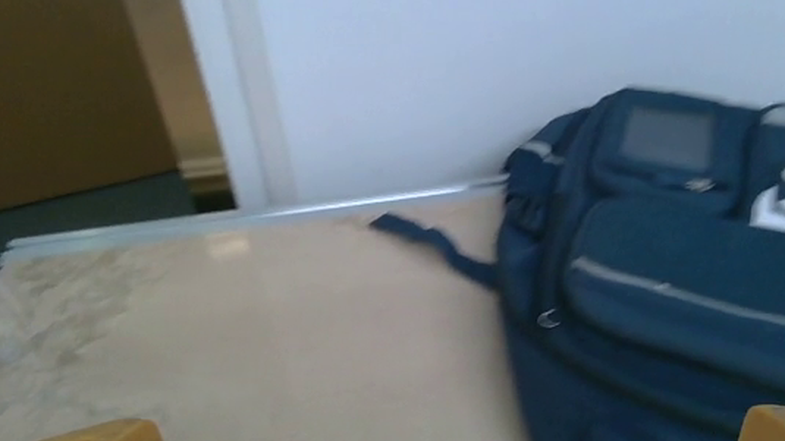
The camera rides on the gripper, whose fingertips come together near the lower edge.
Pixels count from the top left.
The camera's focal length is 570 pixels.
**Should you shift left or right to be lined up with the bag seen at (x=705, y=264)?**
Right

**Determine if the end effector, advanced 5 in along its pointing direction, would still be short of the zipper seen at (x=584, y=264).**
Yes

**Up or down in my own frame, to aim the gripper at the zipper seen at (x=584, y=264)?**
Down

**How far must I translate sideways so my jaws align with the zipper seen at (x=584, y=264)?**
Right: 3.8 in

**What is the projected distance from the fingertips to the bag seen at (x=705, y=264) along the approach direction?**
10.7 in

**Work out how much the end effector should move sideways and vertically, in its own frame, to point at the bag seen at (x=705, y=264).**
Right: 7.0 in; down: 4.8 in

